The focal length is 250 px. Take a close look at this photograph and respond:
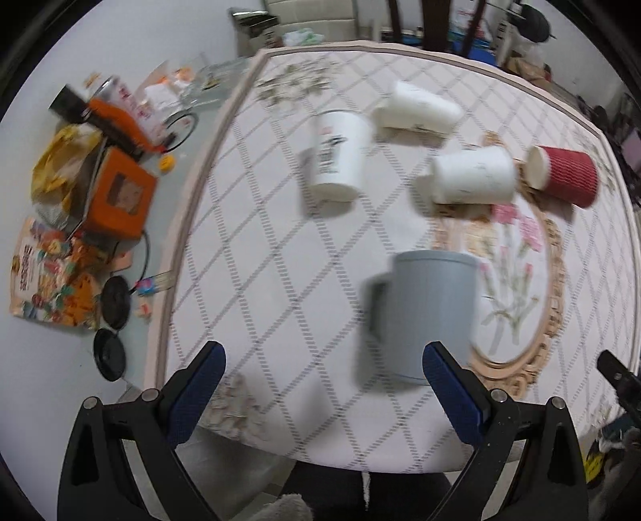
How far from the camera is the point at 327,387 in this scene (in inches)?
9.12

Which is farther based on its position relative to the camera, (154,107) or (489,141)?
(154,107)

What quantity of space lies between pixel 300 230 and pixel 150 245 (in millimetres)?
245

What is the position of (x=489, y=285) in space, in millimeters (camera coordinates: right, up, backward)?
(183, -17, -224)

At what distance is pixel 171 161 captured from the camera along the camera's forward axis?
1.080 ft

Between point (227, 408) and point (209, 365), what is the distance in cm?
20.3

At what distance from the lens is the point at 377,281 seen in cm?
24.6

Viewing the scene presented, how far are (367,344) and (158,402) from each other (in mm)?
203

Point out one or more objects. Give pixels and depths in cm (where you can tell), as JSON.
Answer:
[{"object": "red ribbed cup", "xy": [565, 174]}, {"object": "white printed paper cup", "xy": [338, 154], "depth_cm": 21.8}, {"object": "grey mug", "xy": [424, 308], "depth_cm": 16.7}, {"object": "patterned worktop", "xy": [248, 256], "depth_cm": 27.3}]

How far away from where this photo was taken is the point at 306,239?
266mm

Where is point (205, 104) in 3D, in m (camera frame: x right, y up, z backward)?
(-0.225, 0.322, -0.357)

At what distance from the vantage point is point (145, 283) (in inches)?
11.20

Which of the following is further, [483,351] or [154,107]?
[154,107]

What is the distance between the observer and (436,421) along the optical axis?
0.673 feet

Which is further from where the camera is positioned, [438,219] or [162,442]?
[438,219]

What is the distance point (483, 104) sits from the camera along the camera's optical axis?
0.877ft

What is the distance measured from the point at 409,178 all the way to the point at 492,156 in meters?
0.105

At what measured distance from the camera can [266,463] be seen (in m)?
0.397
